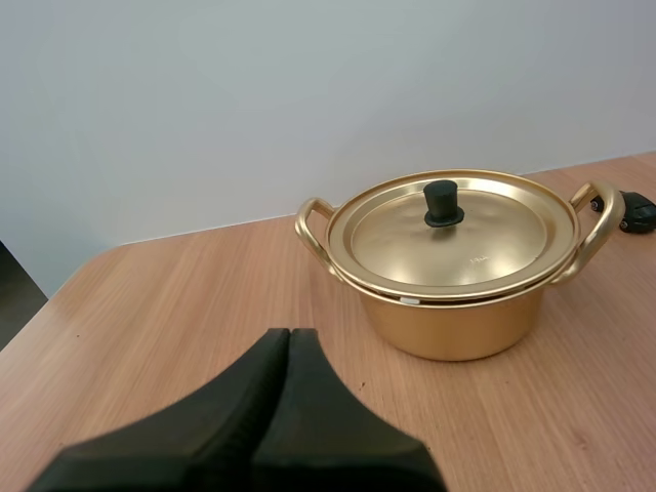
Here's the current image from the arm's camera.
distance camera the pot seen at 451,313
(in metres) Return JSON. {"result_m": 0.231}
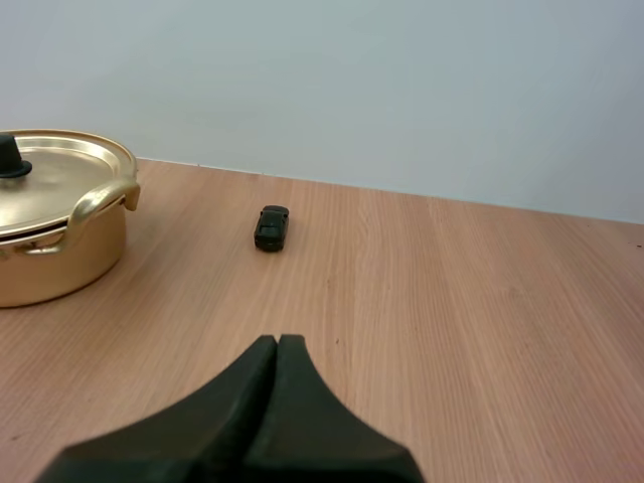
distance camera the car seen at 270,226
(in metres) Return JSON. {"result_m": 0.358}
